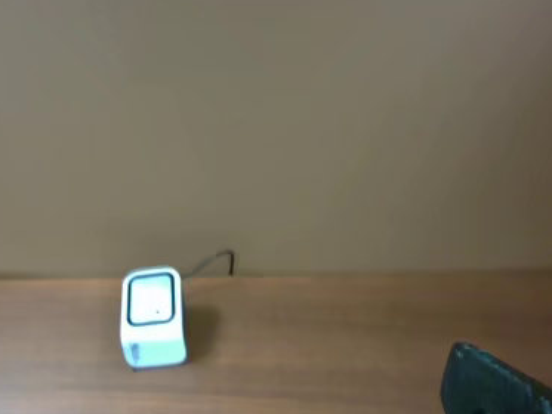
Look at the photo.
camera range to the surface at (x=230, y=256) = 81.2 centimetres
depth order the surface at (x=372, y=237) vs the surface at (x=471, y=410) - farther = the surface at (x=372, y=237)
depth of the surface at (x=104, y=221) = 77.3 centimetres
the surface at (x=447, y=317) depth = 74.1 centimetres
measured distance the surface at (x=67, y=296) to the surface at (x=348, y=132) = 55.2 centimetres
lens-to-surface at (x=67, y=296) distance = 81.2 centimetres
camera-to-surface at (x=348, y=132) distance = 67.2 centimetres
